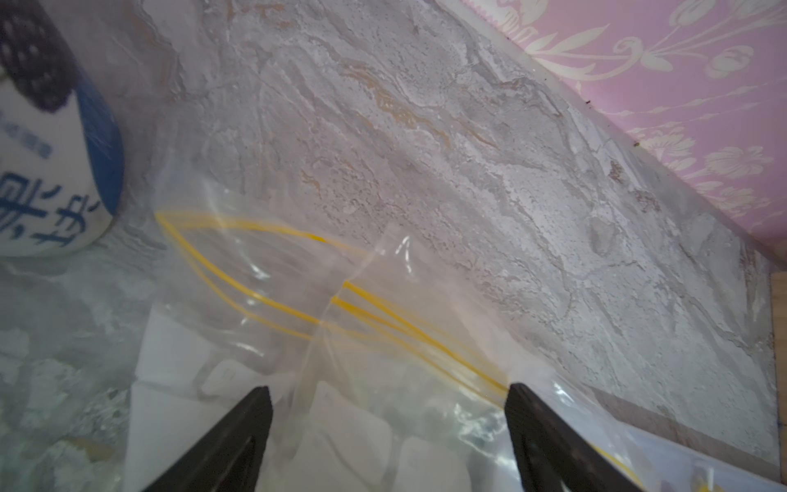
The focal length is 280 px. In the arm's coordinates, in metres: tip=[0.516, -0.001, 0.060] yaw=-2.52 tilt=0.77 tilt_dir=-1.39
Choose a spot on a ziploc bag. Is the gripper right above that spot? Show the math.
Ziploc bag: pixel (397, 419)
Spot straight below the gripper: (357, 371)
Offset right in the picture ≈ 0.021 m
Offset up in the picture ≈ -0.022 m
Picture right, in the arm's axes = (cos(yaw), sin(yaw)) = (cos(-2.52), sin(-2.52)) = (-0.813, -0.582)
Picture up, in the arm's axes = (-sin(yaw), cos(yaw)) = (0.582, -0.813)
Move = offset right × picture right + offset up × picture up = 0.021 × (-0.813, -0.582) + (-0.022) × (0.582, -0.813) = (-0.030, 0.006) m
New position = tip + move = (0.516, -0.001) + (-0.030, 0.006) = (0.486, 0.005) m
Length of the move = √((-0.030)² + 0.006²) = 0.031 m
Lined up (within 0.02 m)? 0.031 ≥ 0.02, so no
